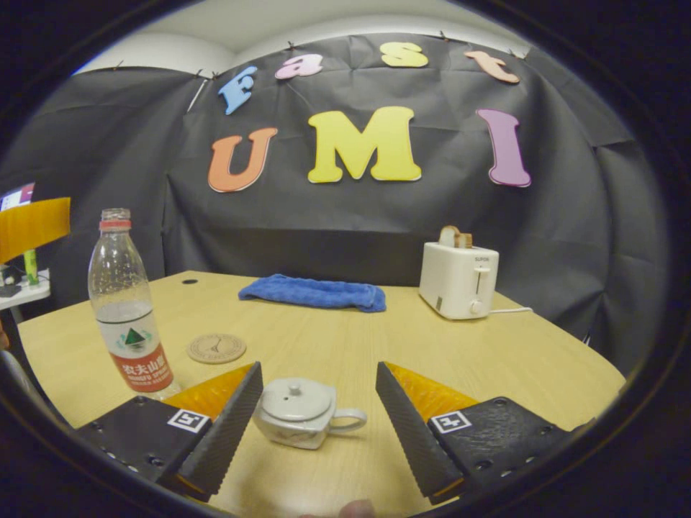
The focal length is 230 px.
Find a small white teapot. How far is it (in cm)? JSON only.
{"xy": [296, 411], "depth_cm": 12.3}
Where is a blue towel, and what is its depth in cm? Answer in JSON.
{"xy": [306, 292], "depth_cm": 54.7}
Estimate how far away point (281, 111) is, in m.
0.721
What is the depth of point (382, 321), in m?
0.425
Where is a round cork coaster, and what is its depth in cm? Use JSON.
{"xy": [214, 347], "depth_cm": 29.5}
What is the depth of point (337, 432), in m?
0.139
